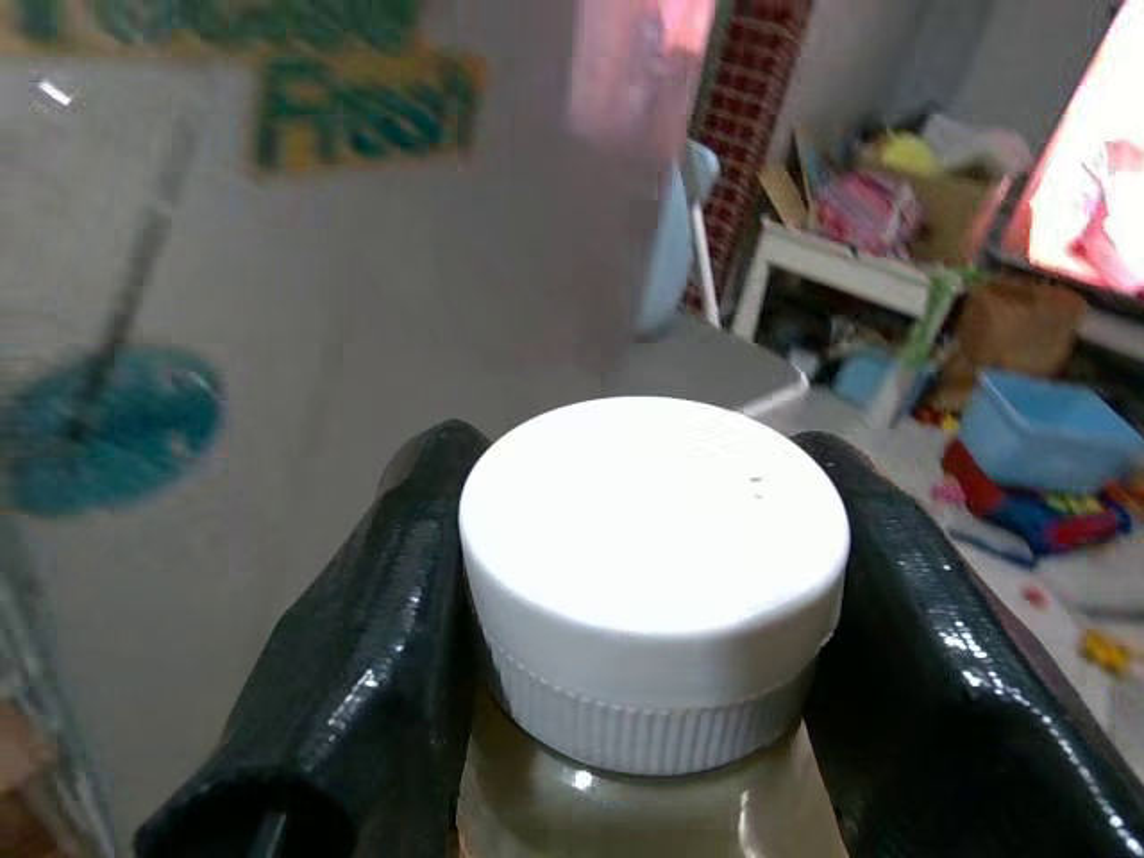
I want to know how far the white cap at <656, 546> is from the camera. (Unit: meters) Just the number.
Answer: 0.061
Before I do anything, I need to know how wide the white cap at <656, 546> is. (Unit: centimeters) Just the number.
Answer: 3.1
